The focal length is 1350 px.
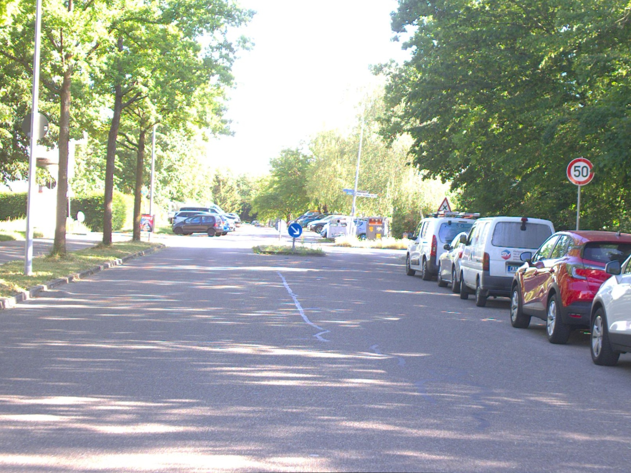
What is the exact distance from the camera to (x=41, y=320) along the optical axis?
1904 cm

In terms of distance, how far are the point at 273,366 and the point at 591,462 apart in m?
5.40

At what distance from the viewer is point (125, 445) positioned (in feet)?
29.5

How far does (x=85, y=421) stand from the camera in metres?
9.96

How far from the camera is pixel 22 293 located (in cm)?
2278

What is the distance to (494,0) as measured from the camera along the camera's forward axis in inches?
1609

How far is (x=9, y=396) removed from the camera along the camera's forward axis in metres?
11.3

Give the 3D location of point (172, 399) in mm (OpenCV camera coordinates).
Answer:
(-1186, 1347, 11220)

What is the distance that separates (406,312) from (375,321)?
2431 mm

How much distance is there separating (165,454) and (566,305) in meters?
10.6

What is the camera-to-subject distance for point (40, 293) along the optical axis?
24083mm

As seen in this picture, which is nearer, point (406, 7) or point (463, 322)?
point (463, 322)

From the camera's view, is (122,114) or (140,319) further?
(122,114)

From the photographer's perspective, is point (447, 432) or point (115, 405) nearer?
point (447, 432)

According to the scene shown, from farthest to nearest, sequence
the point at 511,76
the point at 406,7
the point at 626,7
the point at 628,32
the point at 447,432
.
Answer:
the point at 406,7 → the point at 511,76 → the point at 628,32 → the point at 626,7 → the point at 447,432

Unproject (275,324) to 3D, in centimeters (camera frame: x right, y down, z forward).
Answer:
(-57, 123, 1917)

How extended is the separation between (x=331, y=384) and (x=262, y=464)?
398 centimetres

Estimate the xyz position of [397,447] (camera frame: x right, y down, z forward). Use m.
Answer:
(0.55, 1.41, 9.09)

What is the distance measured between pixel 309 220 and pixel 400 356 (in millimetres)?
38959

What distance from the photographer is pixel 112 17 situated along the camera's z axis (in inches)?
1322

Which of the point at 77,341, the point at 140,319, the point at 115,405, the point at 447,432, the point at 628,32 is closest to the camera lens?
the point at 447,432

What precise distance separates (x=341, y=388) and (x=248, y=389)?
843mm

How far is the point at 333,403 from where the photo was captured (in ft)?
36.7
